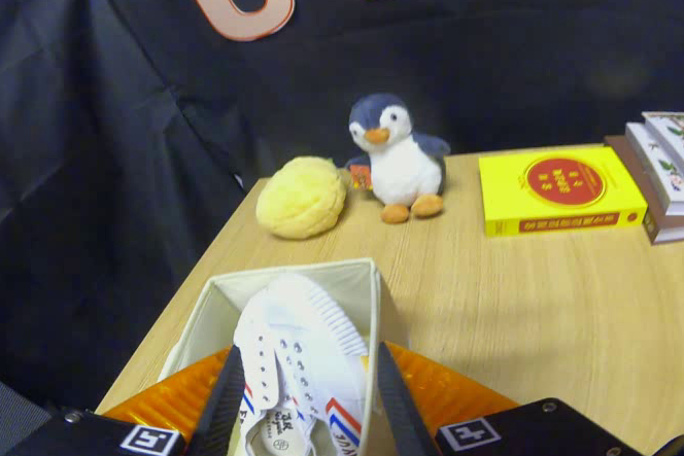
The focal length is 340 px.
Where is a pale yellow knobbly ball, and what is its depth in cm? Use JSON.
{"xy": [302, 197], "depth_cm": 56.3}
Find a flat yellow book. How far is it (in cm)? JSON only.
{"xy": [557, 189], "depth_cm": 41.2}
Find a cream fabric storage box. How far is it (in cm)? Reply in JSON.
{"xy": [356, 282], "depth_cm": 30.7}
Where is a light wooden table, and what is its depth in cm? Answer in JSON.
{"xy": [562, 323], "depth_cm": 29.2}
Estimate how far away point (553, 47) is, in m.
0.44
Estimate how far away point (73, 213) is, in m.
0.84
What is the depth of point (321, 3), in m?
0.61
